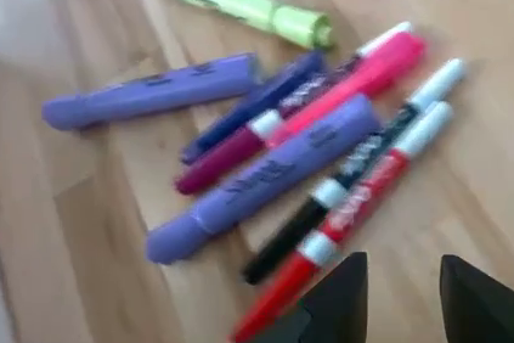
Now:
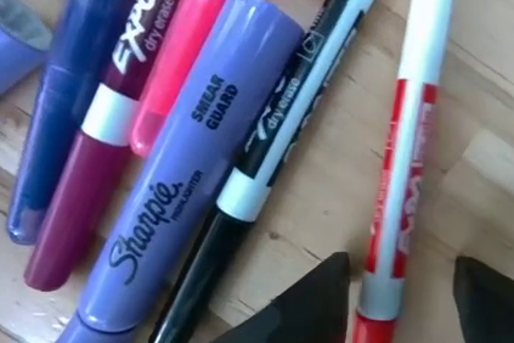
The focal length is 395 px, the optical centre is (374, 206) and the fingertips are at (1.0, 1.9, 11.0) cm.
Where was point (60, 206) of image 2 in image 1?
[215, 152]
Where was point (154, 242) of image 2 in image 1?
[254, 188]
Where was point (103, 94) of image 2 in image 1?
[268, 112]
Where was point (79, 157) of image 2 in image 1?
[237, 135]
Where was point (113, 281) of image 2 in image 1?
[220, 199]
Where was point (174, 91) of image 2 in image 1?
[305, 125]
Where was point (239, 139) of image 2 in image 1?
[324, 159]
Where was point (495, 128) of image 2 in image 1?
[461, 220]
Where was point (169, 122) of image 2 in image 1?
[294, 136]
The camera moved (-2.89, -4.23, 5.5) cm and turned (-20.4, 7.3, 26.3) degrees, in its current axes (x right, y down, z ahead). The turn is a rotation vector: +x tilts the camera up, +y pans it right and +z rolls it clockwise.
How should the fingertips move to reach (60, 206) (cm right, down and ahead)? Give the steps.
Match in image 1: (215, 152)
Lens distortion: small
Without the rotation = (215, 152) rotated by (20.4, -7.3, -26.3) degrees = (94, 97)
Shift in y = 97 - 206 = -109 px
Pixels from centre = 97 - 206 = -109 px
Depth = (focal length * move down - pixels from centre * move ahead) / shift = (395 * (-4.23) - (-109) * 5.5) / (-109) = (-1670.85 - (-599.5)) / (-109) = -1071.35 / (-109) = 9.8 cm
Right of the camera = (x - centre x) * depth / focal length = (60 - 374) * 9.8 / 395 = -7.8 cm
Down from the camera = (y - centre y) * depth / focal length = (206 - 206) * 9.8 / 395 = 0.0 cm
Offset = (right, down, depth) - fingertips = (-7.8, 0.0, 9.8) - (1.0, 1.9, 11.0) = (-8.8, -1.9, -1.2) cm
Between the fingers? no
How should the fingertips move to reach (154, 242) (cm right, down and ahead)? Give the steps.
Match in image 1: (254, 188)
Lens distortion: small
Without the rotation = (254, 188) rotated by (20.4, -7.3, -26.3) degrees = (160, 115)
Shift in y = 115 - 242 = -127 px
Pixels from centre = 115 - 206 = -91 px
Depth = (focal length * move down - pixels from centre * move ahead) / shift = (395 * (-4.23) - (-91) * 5.5) / (-127) = (-1670.85 - (-500.5)) / (-127) = -1170.35 / (-127) = 9.2 cm
Right of the camera = (x - centre x) * depth / focal length = (154 - 374) * 9.2 / 395 = -5.1 cm
Down from the camera = (y - centre y) * depth / focal length = (242 - 206) * 9.2 / 395 = 0.8 cm
Offset = (right, down, depth) - fingertips = (-5.1, 0.8, 9.2) - (1.0, 1.9, 11.0) = (-6.1, -1.1, -1.8) cm
Between the fingers? no
